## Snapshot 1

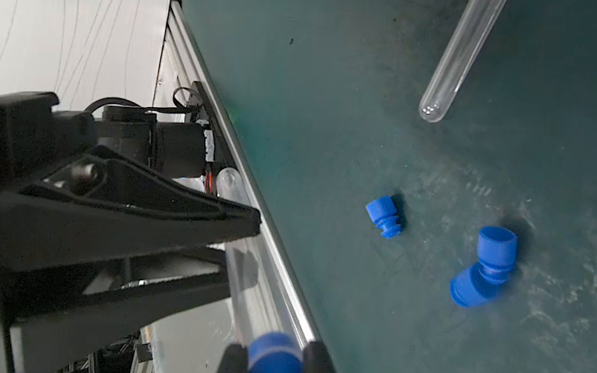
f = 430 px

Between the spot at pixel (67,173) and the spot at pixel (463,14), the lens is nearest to the spot at pixel (67,173).
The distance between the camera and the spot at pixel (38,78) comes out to 65.9 cm.
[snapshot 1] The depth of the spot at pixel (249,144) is 43.5 cm.
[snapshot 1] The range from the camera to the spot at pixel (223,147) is 46.9 cm.
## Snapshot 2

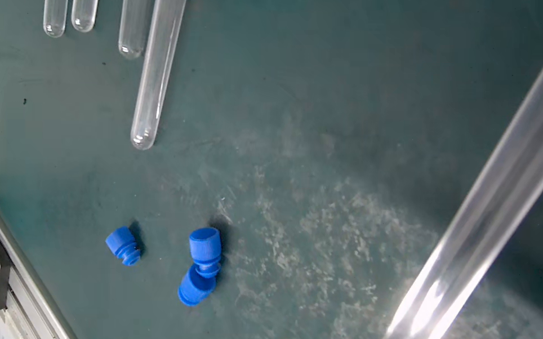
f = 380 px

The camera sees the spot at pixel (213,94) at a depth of 18.7 cm.
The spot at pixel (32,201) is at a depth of 30.8 cm.
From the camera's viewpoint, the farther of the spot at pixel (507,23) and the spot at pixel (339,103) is the spot at pixel (339,103).
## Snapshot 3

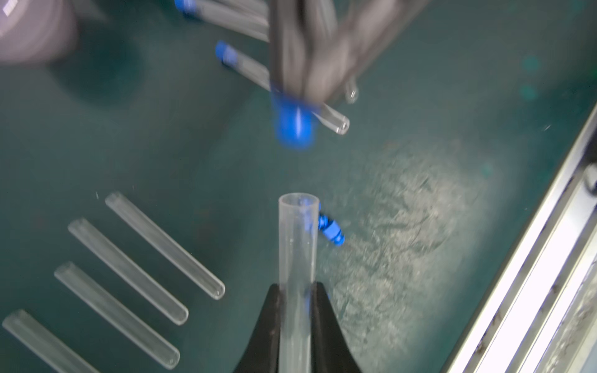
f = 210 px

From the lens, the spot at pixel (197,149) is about 22.2 cm away.
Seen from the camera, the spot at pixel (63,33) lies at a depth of 20.4 cm.
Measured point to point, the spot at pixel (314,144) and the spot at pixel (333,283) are 12.9 cm apart.
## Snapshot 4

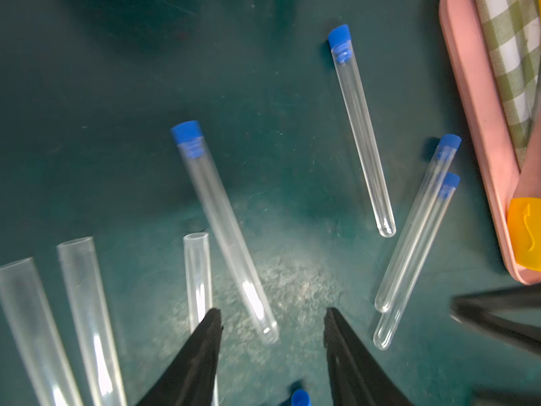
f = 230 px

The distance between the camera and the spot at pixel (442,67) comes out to 19.7 cm.
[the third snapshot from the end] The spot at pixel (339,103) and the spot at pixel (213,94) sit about 6.5 cm from each other.
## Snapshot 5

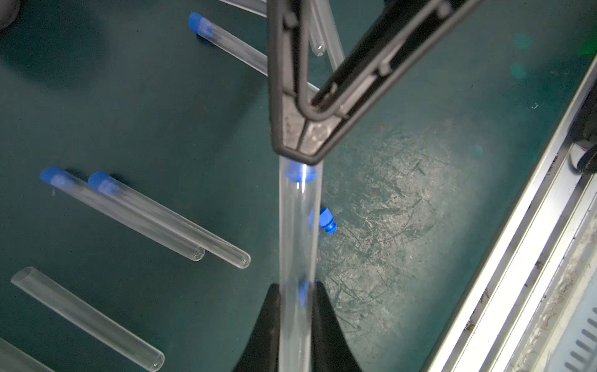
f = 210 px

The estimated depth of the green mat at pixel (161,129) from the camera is 19.7 cm.
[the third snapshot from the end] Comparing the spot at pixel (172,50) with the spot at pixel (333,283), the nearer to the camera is the spot at pixel (333,283).
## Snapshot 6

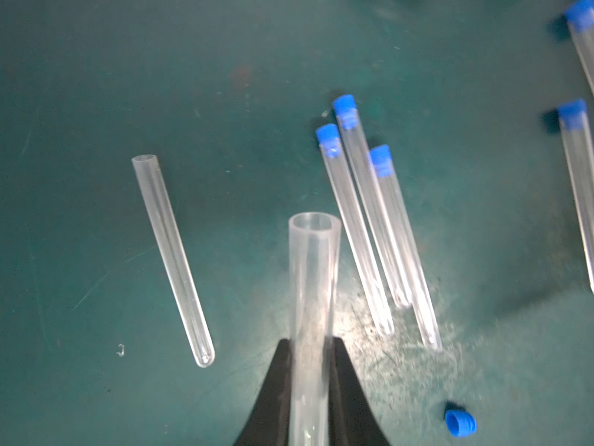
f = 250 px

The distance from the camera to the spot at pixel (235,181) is 18.8 cm.
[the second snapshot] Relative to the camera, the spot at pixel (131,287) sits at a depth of 23.7 cm.
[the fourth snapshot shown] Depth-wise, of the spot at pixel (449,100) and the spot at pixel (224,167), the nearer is the spot at pixel (224,167).
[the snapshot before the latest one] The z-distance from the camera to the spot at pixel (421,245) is 19.4 cm.
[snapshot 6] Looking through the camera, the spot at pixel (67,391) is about 19.2 cm away.
